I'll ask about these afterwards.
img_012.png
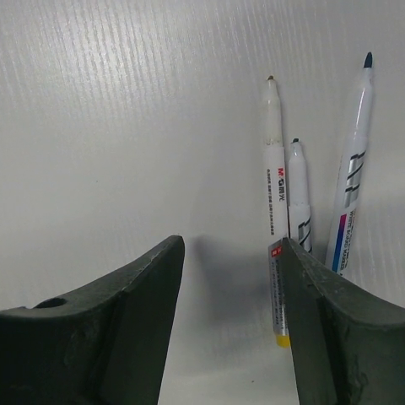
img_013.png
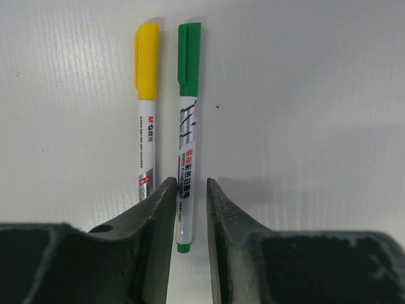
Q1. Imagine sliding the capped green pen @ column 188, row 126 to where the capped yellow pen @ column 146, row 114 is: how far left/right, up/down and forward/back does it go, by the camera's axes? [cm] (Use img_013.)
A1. left: 2.4 centimetres, then up: 0.7 centimetres, then back: 0.5 centimetres

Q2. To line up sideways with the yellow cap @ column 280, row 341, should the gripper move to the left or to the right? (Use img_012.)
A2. right

